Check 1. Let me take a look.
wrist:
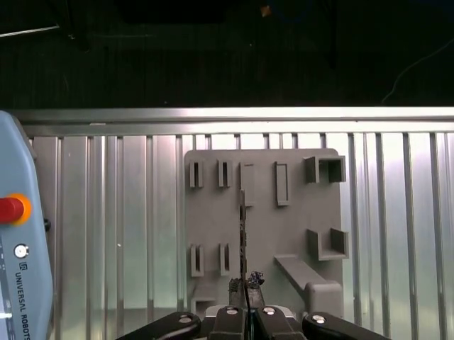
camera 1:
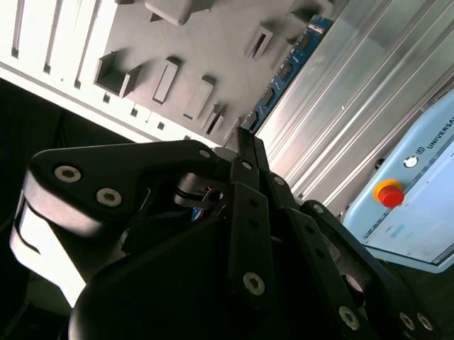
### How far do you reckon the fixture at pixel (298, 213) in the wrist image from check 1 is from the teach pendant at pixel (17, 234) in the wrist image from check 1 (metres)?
0.343 meters

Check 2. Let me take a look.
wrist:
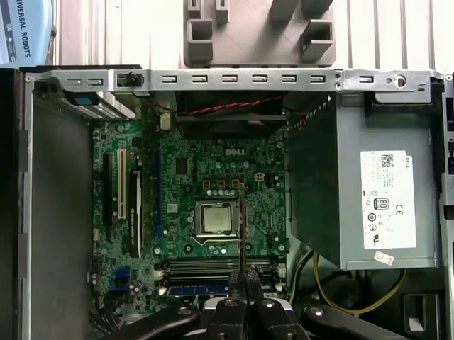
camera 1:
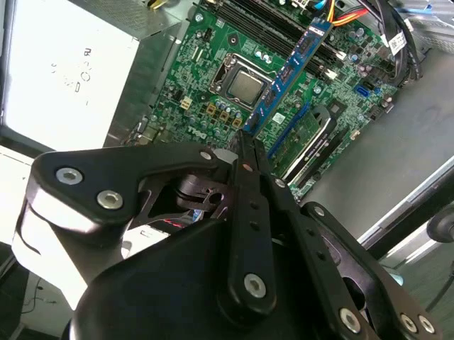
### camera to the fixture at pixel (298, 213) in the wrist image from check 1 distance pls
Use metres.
0.374 meters

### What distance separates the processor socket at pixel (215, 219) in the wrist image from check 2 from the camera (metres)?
0.354 meters

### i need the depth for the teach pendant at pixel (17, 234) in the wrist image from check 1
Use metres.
0.325 meters

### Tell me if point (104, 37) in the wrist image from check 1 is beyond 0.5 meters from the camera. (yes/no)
yes

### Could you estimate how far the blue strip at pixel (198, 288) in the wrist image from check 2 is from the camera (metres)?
0.346 meters

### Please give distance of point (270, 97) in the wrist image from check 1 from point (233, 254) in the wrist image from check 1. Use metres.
0.945 meters

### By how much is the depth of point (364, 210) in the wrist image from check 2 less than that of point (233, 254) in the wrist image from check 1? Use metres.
0.146 meters

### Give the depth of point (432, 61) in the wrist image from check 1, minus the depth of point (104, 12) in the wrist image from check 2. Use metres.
0.870 meters

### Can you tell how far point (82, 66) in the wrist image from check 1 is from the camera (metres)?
1.156 meters

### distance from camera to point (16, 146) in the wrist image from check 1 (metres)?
0.330 meters

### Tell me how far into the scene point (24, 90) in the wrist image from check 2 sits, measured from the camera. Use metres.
0.205 meters

